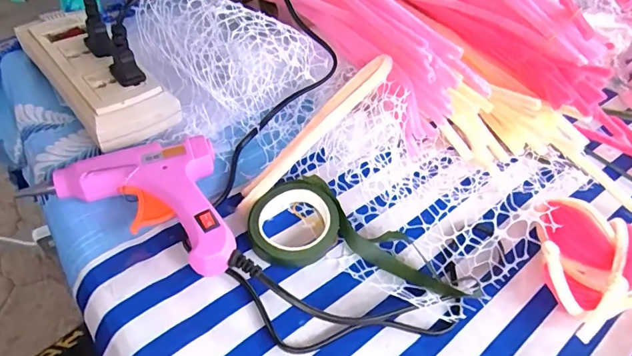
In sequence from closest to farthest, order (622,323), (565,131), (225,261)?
(225,261) → (622,323) → (565,131)

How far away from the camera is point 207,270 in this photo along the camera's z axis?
10.26 inches

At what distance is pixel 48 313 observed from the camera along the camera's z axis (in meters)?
0.931

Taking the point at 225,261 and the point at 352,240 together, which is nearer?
the point at 225,261

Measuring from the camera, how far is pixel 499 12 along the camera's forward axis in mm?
349

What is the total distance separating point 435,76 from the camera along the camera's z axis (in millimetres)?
303

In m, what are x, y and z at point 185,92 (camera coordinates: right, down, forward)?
(-0.106, -0.069, 0.355)

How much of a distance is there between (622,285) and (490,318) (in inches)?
3.19

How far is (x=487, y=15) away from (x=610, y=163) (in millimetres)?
170

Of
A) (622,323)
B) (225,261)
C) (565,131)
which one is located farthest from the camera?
(565,131)

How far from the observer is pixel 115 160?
0.943 feet

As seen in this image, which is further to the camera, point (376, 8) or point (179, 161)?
point (376, 8)

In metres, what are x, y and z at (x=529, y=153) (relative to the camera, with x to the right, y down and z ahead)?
(0.178, -0.021, 0.365)

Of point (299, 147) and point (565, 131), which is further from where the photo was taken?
point (565, 131)

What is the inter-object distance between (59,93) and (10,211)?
36.14 inches

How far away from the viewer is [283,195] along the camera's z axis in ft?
1.008

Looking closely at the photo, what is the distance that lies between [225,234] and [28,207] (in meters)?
1.029

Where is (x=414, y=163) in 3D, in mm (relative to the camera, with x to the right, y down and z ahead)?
(71, -10, 320)

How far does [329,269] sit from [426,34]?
175mm

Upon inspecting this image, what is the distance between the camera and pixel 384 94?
0.304 m

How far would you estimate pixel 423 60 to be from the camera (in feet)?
0.972

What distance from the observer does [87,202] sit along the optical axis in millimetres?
290

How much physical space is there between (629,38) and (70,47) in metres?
0.500
